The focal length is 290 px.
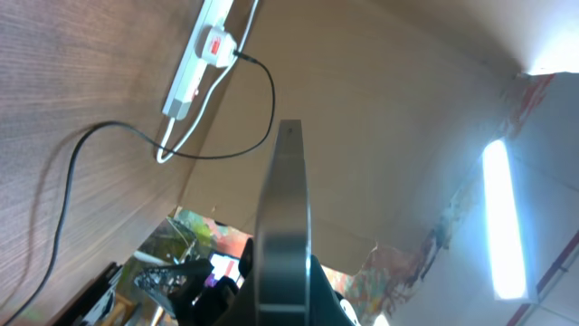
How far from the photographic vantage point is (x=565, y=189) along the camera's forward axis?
6.505ft

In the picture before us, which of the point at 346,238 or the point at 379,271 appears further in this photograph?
the point at 379,271

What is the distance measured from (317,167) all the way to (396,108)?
0.282 meters

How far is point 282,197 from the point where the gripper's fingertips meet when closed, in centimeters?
3.6

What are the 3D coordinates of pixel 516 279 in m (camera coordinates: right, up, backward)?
(1.341, -0.684, -1.721)

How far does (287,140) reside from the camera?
0.307 feet

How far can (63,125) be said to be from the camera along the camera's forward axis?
0.792 feet

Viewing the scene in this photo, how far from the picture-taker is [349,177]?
0.892 metres

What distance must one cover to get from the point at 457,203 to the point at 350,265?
228.4 cm

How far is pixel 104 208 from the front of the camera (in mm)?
398

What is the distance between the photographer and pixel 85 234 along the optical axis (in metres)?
0.374

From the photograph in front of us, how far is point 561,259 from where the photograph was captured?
74.49 inches

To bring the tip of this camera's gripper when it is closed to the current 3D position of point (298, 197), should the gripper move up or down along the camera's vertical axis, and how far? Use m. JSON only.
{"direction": "up", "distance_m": 0.026}

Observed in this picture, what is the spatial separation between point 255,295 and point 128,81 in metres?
0.315

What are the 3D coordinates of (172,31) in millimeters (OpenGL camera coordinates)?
(-142, 160, -350)

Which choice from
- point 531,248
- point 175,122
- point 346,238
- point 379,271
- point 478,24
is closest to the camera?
point 175,122

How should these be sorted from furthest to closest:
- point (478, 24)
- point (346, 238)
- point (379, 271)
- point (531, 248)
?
point (379, 271) > point (531, 248) > point (346, 238) > point (478, 24)

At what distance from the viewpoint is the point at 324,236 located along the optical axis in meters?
0.949

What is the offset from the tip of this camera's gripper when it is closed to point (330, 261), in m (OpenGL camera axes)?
(0.136, -0.291, -0.884)

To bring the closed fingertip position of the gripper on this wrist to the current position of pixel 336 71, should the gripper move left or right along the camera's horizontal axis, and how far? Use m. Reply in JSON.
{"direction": "right", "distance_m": 0.126}

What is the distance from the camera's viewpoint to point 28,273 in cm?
29.2

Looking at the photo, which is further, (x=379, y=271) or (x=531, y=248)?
(x=379, y=271)

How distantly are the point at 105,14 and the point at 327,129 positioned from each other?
664 millimetres

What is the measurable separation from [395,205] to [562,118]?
209.1 centimetres

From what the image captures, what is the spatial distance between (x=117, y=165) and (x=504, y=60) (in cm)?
93.7

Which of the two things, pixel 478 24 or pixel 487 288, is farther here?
pixel 487 288

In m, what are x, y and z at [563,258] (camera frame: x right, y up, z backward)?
(1.770, -0.613, -1.884)
